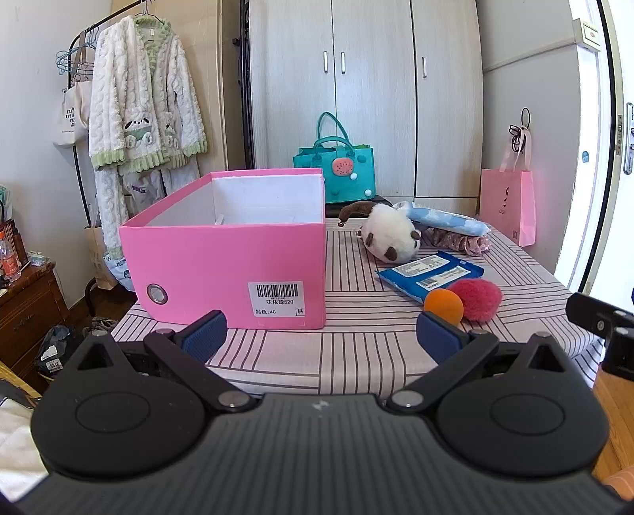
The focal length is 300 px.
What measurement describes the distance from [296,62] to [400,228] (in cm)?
103.2

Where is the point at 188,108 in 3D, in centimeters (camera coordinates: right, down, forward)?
(-56.3, -58.7, 109.3)

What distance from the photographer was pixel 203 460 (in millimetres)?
40

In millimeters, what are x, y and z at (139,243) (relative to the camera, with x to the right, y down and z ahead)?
(-172, 0, 247)

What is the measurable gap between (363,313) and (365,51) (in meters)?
1.17

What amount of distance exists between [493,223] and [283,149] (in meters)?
0.93

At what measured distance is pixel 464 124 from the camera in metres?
1.17

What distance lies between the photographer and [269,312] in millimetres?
275

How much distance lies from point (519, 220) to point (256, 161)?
1.08m

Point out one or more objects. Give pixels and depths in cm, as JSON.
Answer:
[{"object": "open pink box", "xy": [238, 273], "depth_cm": 25.7}, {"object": "striped table", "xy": [357, 357], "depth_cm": 24.7}]

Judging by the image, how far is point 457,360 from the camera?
75mm

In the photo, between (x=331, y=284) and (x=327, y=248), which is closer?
(x=331, y=284)

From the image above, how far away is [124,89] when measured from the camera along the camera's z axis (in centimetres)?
76.8

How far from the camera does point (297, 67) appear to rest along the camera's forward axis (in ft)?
3.54

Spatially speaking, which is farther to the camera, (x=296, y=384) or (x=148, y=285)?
(x=148, y=285)

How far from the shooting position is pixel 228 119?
4.275ft

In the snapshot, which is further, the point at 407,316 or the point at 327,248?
the point at 327,248

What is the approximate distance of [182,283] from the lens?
0.26 meters
